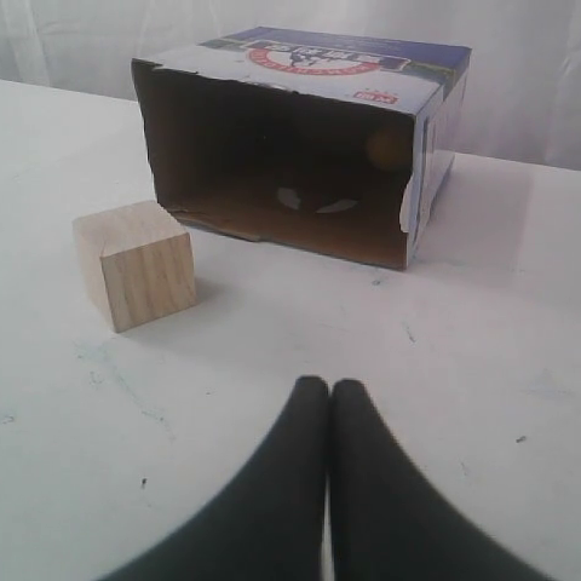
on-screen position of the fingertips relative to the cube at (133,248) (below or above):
below
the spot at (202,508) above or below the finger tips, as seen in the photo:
below
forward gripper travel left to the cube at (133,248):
10.3 inches
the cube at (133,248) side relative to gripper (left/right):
left
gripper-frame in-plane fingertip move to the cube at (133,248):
4.8 inches to the left and 2.0 inches down
